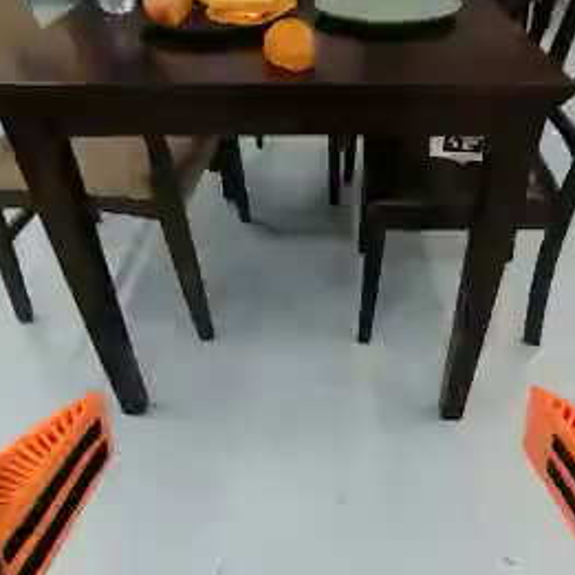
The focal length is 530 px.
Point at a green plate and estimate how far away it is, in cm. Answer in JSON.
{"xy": [369, 5], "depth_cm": 91.0}
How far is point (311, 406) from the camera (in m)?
1.139
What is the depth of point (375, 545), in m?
0.920
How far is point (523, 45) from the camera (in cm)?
77.6
